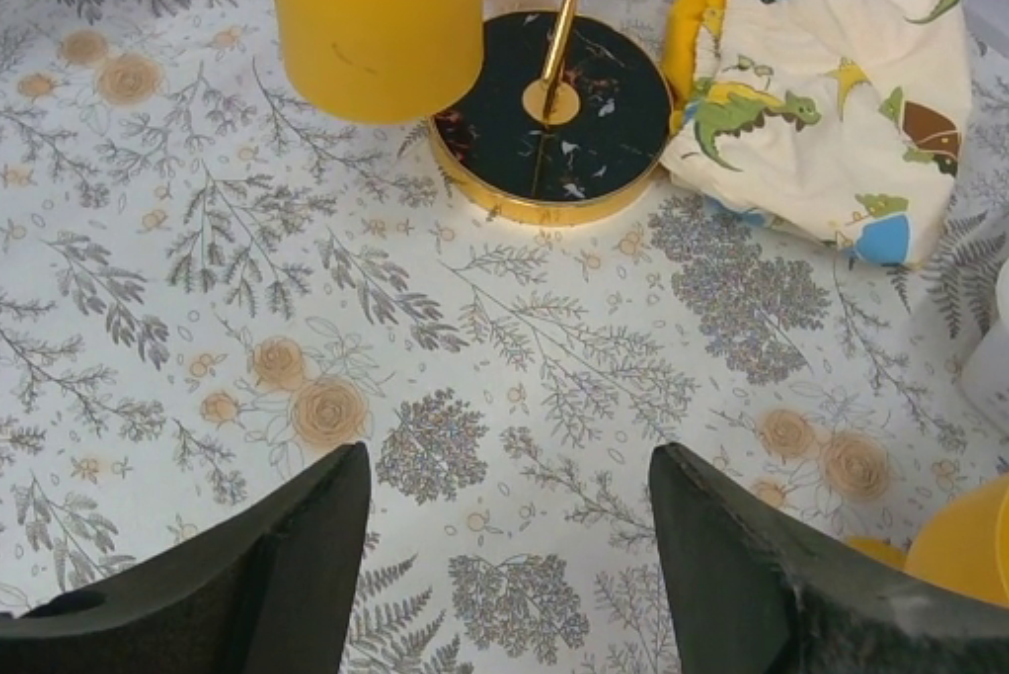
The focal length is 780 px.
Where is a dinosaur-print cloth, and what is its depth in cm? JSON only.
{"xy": [820, 123], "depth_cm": 45.2}
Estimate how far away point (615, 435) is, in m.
0.418
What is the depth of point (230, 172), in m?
0.462
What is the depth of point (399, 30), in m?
0.298
